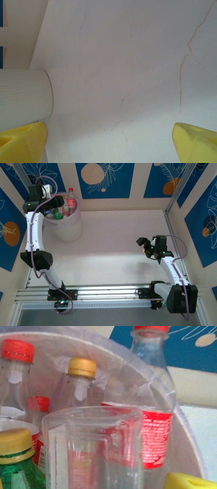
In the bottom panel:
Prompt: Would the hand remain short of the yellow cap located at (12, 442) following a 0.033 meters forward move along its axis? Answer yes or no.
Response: Yes.

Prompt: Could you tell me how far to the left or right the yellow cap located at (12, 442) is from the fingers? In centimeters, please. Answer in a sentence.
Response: For the fingers to line up with the yellow cap located at (12, 442), the hand should shift 4.8 centimeters left.

